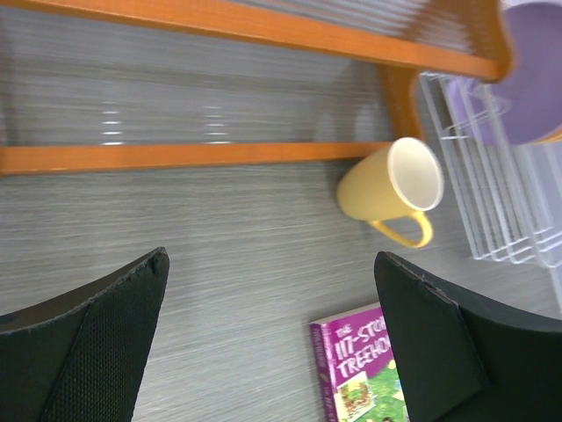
- distance, fingertips to the purple book (metres): 0.28
- fingers to the yellow mug forward along the gripper's pointing direction (metres): 0.15
- the yellow mug left/right from fingers (metres; positive means right): 0.12
